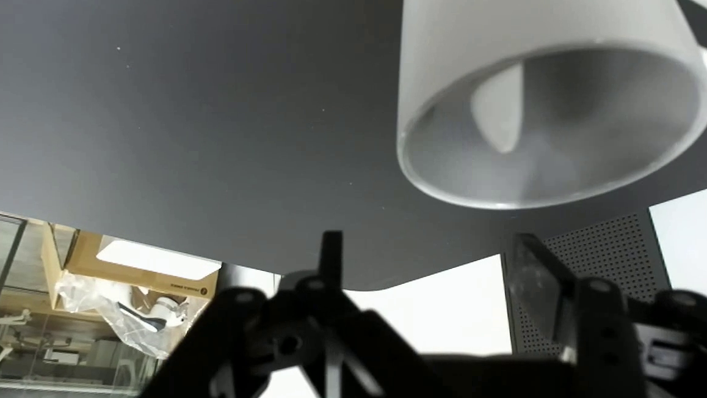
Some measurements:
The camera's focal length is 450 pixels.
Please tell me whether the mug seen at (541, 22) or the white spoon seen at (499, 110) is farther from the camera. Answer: The white spoon.
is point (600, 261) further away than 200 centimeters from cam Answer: No.
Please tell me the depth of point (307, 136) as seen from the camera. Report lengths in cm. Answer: 35.6 centimeters.
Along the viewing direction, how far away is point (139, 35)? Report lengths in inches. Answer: 10.5 inches.
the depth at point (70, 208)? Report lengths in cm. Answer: 49.6 centimeters.
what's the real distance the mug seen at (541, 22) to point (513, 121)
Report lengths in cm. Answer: 8.0 centimeters.
